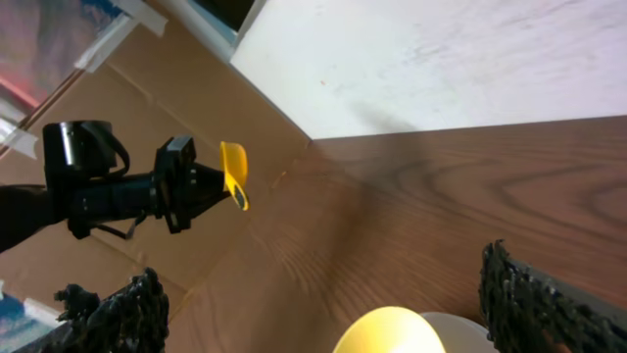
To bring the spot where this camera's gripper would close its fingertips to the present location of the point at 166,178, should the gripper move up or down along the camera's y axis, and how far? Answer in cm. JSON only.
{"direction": "up", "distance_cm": 3.0}

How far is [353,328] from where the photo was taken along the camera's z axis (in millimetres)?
289

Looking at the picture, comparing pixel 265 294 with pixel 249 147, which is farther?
pixel 249 147

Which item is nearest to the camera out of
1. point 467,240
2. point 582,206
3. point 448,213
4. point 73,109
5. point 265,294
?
point 582,206

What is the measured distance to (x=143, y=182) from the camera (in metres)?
0.381

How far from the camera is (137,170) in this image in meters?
0.862

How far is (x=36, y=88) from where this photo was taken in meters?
0.763

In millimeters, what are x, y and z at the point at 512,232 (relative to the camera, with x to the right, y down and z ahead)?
(209, 60, 326)

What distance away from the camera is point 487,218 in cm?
36.0

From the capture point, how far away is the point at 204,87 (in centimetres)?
90.8

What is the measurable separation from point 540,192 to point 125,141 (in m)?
0.903

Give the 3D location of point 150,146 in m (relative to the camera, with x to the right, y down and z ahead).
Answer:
(-0.439, -0.077, 0.869)

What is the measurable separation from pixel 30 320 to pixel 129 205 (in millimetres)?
723

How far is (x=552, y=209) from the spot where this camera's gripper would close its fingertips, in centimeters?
32.3

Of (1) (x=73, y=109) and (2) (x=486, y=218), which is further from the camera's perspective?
(1) (x=73, y=109)

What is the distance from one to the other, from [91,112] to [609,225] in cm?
100.0

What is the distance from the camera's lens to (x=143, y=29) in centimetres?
83.7

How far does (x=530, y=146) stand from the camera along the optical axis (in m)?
0.380

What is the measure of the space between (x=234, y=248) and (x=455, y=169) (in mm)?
664

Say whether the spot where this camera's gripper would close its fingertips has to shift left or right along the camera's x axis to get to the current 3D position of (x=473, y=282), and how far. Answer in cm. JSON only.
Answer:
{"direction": "right", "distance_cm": 16.7}

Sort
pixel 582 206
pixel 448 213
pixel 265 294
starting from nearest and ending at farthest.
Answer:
pixel 582 206
pixel 448 213
pixel 265 294

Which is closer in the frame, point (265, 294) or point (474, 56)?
point (474, 56)

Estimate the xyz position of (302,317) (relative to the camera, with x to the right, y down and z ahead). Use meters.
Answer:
(-0.013, 0.220, 0.490)

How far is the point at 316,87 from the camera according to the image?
0.711 metres

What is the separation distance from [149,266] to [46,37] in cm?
63.1

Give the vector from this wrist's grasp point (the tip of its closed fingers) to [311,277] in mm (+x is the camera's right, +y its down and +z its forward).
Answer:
(1, 140, 448)

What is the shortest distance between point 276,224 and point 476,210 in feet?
1.690
